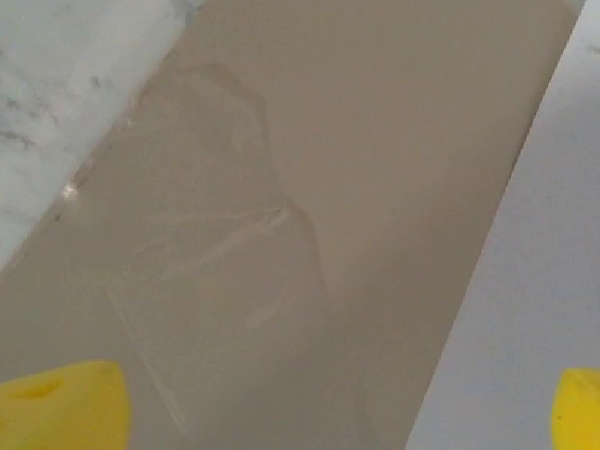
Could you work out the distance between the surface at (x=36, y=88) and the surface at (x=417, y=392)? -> Approximately 203 mm.
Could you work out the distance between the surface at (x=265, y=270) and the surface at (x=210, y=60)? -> Approximately 89 mm.
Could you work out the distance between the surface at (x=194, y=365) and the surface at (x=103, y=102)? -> Approximately 109 mm.
